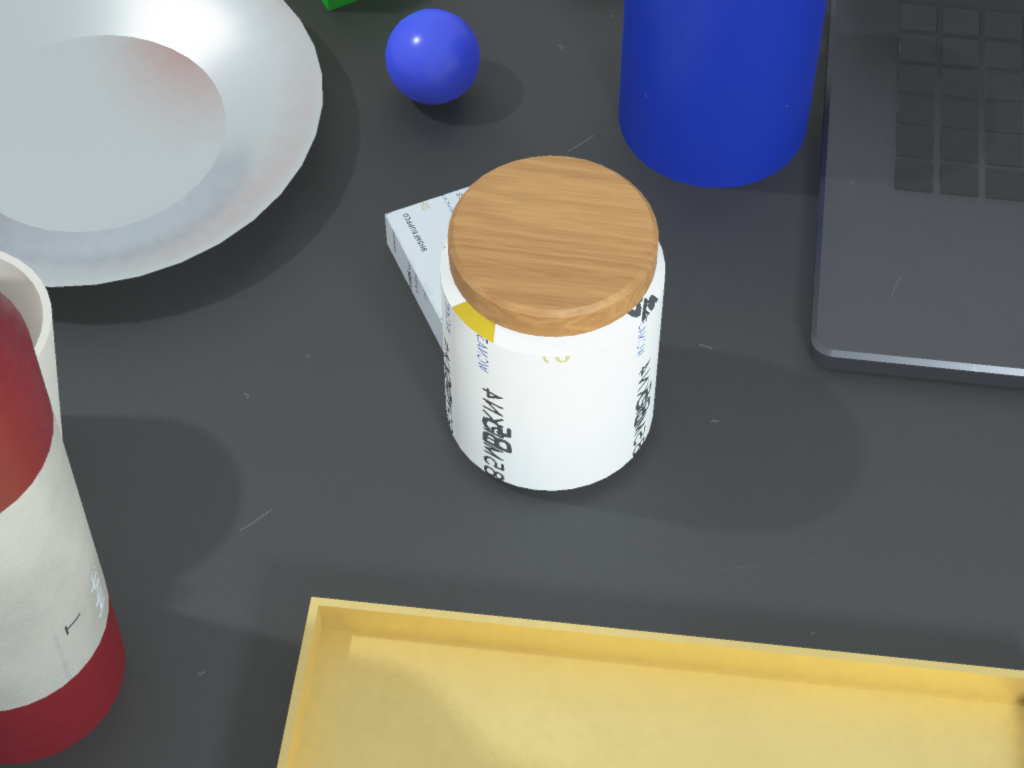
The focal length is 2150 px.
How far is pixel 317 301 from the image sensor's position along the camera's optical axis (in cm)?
88.8

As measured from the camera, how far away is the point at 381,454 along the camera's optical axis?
2.765ft

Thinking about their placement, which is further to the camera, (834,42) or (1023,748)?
(834,42)

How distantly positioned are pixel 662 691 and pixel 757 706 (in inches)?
1.36

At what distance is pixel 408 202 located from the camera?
919mm

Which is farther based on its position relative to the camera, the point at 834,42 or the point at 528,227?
the point at 834,42

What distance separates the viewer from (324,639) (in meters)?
0.79

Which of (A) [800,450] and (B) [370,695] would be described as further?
(A) [800,450]

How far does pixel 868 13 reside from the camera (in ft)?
3.18

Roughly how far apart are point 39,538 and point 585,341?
20.2cm

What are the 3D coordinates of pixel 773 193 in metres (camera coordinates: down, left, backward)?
(-0.082, -0.112, -0.921)

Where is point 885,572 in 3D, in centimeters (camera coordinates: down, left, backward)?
(7.1, -14.1, -81.1)

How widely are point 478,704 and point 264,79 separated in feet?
1.04

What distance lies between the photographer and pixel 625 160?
0.93 meters

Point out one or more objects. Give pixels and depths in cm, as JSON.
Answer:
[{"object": "jar", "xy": [551, 321], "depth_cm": 74.5}]

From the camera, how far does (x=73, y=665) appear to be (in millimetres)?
736

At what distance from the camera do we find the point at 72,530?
27.47 inches

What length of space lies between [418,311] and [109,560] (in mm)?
165
